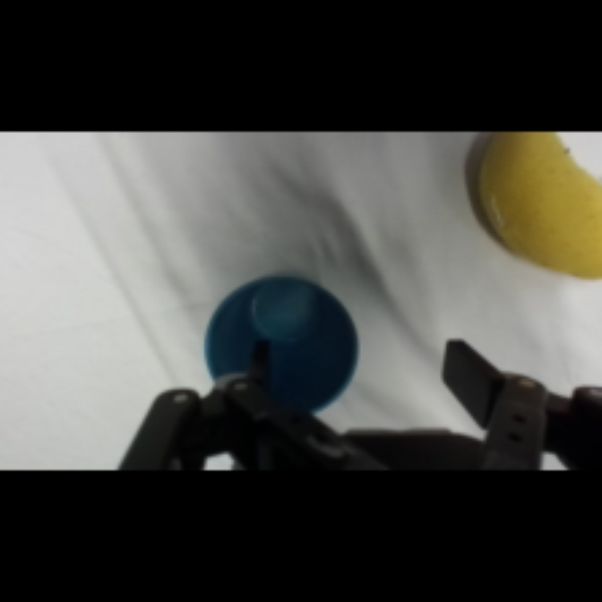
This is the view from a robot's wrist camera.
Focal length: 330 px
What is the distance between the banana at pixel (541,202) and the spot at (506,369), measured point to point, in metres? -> roughly 0.127 metres
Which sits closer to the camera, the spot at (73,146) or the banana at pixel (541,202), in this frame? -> It's the banana at pixel (541,202).
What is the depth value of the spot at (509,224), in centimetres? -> 19.4 centimetres.
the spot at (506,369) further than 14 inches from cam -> No.
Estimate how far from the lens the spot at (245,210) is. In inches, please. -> 8.7 inches from the camera.
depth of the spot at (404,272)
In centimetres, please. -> Roughly 23.0 centimetres from the viewpoint.
